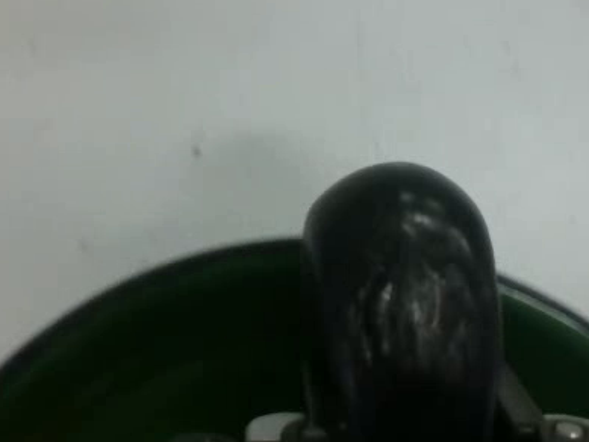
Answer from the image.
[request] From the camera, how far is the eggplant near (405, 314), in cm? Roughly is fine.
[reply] About 15 cm.
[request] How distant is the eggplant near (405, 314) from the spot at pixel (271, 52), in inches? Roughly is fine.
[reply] About 6 in.
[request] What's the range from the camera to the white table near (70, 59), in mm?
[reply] About 277 mm.
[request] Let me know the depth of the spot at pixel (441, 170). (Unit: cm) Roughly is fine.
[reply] About 27 cm.
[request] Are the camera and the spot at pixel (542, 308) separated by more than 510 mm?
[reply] Nope.
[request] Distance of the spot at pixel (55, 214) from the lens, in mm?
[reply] About 264 mm.
